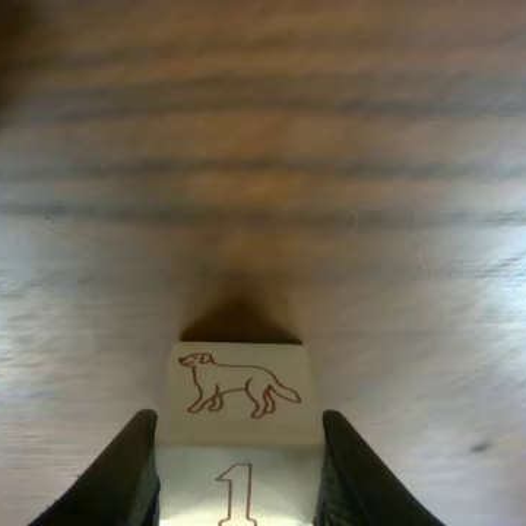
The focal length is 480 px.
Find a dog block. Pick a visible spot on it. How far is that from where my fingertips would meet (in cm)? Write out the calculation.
Where the fingertips would meet: pixel (235, 435), depth ≈ 9.5 cm
Dog block: pixel (238, 425), depth ≈ 8.3 cm
Ahead = object depth - fingertip depth = 8.3 - 9.5 = -1.2 cm
Right of the fingertips ≈ 0.1 cm
Down from the fingertips ≈ -0.6 cm
Distance = √(ahead² + right² + down²) = √((-1.2)² + 0.1² + (-0.6)²) = 1.3 cm
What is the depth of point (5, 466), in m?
0.138
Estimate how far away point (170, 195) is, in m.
0.091
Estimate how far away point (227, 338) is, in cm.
10.8
